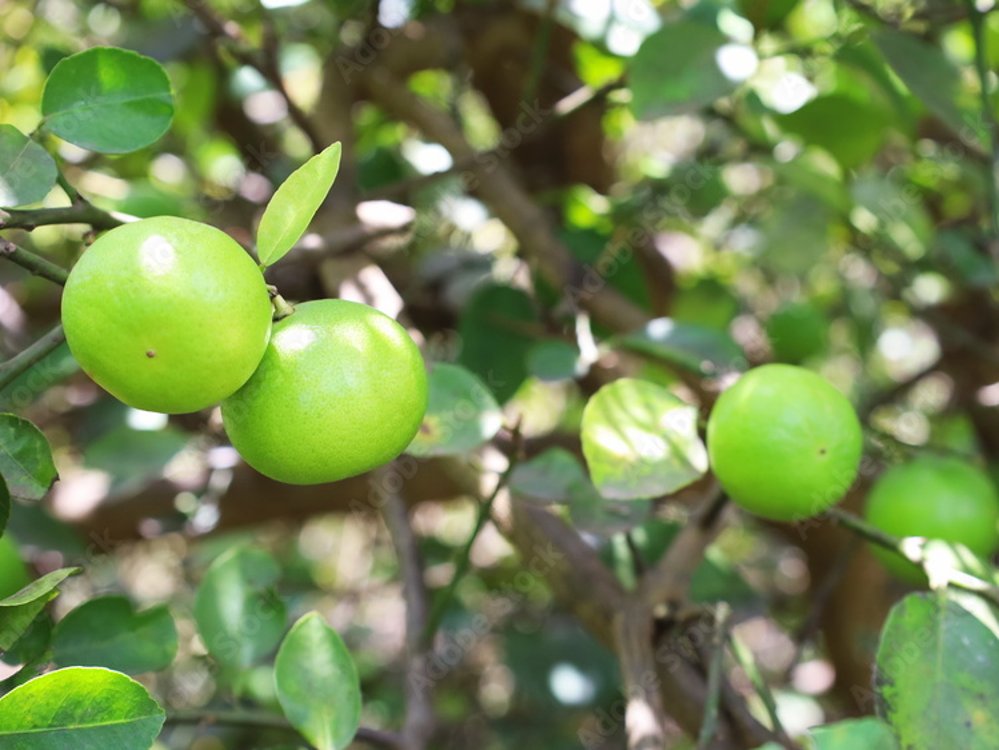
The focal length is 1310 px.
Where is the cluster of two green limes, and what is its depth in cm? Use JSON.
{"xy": [239, 355], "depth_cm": 30.0}
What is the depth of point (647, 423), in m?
0.38
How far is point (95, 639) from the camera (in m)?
0.37
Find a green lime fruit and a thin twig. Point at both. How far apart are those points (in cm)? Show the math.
Green lime fruit: at (167, 315), depth ≈ 28.6 cm
Thin twig: at (3, 378), depth ≈ 29.9 cm
Difference in the image plane ≈ 4.4 cm
Depth difference = 29.9 - 28.6 = 1.3 cm
Total distance = sqrt(difference in the image plane^2 + depth difference^2) = sqrt(4.4^2 + 1.3^2) = 4.6 cm
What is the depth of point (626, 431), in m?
0.38
